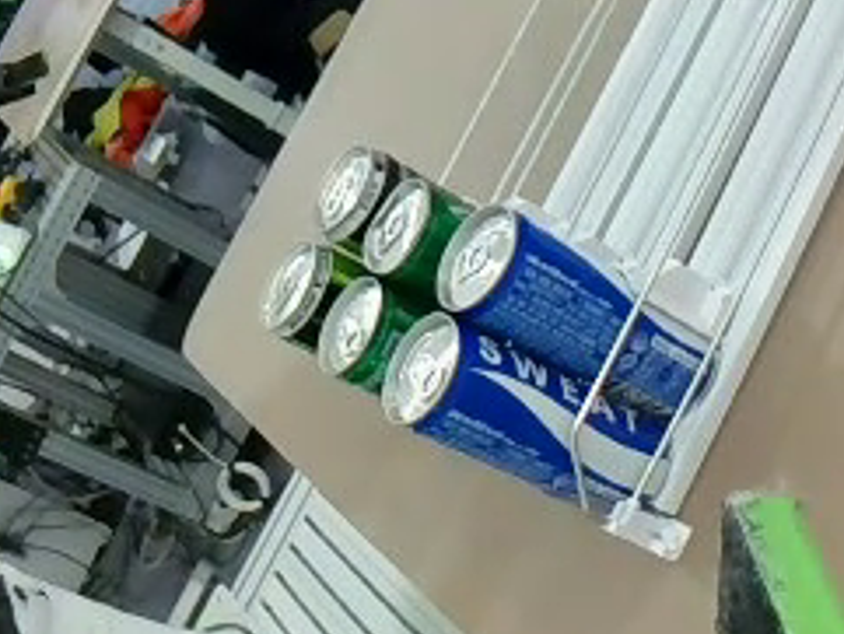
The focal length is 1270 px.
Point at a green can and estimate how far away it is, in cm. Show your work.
Position in the image: (407, 236)
Opposite edges: (392, 284), (435, 188)
Size in pixels = √((435 − 392)² + (284 − 188)²) = 105 px
True size ≈ 5.1 cm
Distance = focal length × true size ÷ size in pixels = 1270 × 5.1 ÷ 105 = 61.7 cm
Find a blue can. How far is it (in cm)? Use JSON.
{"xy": [509, 271], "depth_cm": 53.1}
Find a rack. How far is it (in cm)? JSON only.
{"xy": [719, 61], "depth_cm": 71.4}
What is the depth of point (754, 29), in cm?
70.1
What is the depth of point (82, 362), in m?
2.913
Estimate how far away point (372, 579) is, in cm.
101.8
